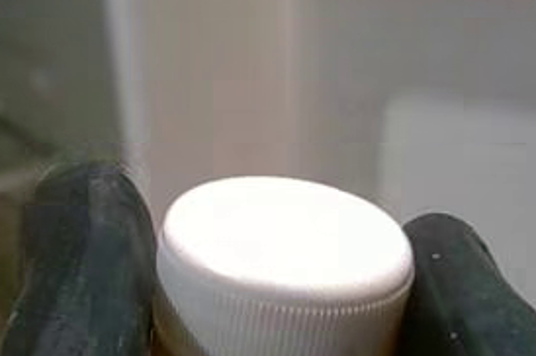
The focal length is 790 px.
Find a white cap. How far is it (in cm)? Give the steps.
Pixel: (284, 274)
Edge pixels: (157, 267), (396, 330)
Span in the image = √((396 - 157)² + (330 - 267)²) = 247 px
Real span ≈ 2.5 cm
Distance from the camera = focal length · real span / span in the image = 790 · 2.5 / 247 = 8.0 cm
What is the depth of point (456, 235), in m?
0.090
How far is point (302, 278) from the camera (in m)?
0.076
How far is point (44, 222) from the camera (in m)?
0.087
